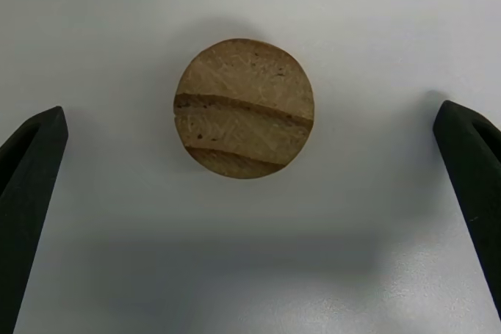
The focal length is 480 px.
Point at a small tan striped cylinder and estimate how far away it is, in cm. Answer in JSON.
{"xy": [243, 101], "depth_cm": 10.8}
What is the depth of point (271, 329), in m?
0.135
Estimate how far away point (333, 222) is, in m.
0.131
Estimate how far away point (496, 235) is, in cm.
8.9
